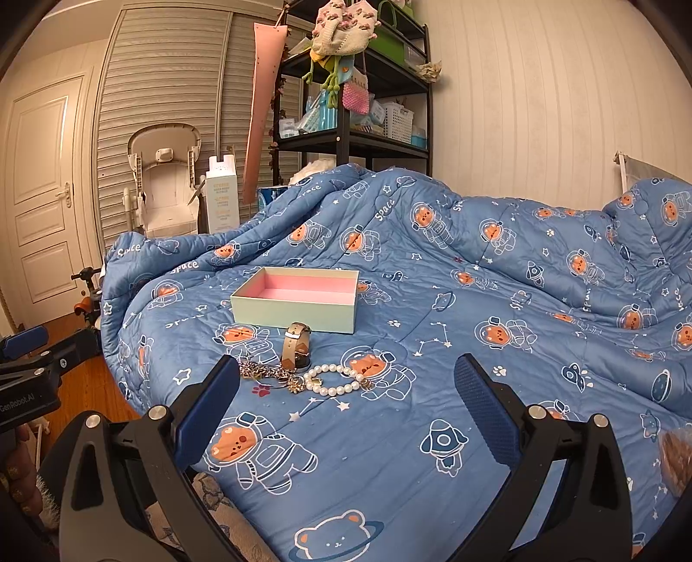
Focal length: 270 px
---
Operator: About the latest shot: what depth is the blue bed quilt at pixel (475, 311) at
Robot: 44.0 cm.
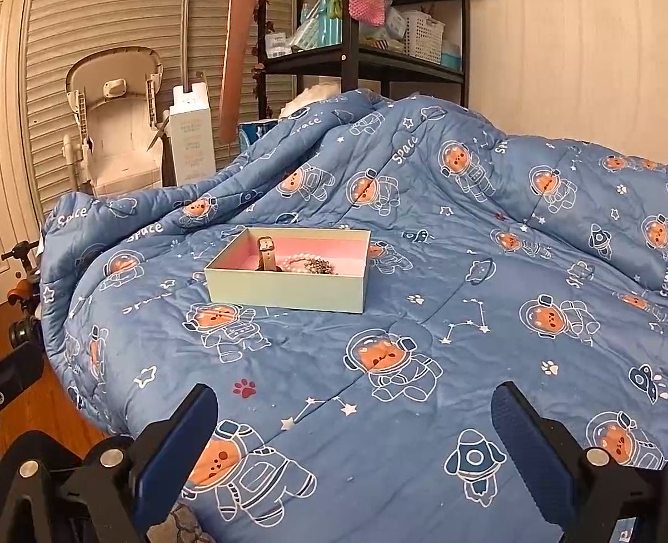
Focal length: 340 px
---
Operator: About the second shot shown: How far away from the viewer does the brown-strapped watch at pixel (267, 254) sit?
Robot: 45.3 cm.
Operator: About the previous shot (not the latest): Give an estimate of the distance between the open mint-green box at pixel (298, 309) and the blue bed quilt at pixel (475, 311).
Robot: 31.1 cm.
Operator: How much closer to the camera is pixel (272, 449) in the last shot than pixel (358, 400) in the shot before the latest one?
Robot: 4.1 cm.
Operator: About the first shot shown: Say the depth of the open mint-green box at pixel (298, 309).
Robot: 39.2 cm.
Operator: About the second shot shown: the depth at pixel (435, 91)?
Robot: 145.6 cm.
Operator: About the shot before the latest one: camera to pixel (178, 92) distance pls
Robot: 115.0 cm.
